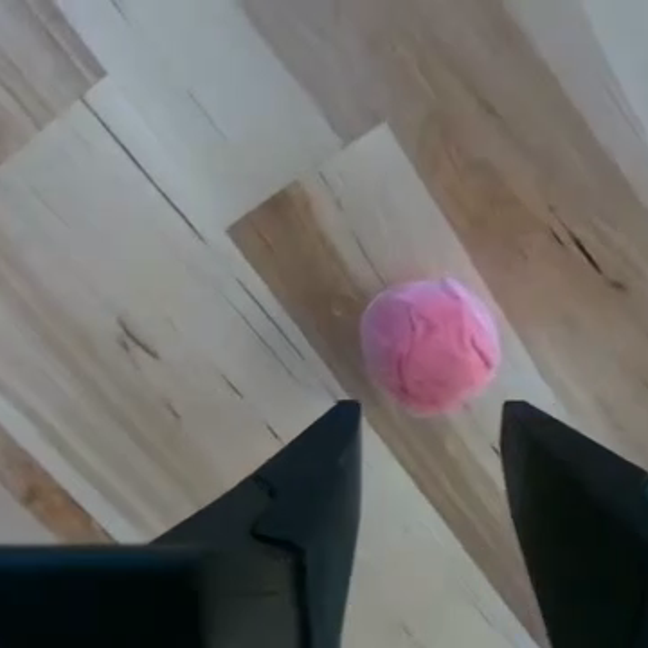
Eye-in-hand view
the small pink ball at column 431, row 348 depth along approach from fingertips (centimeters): 1.6
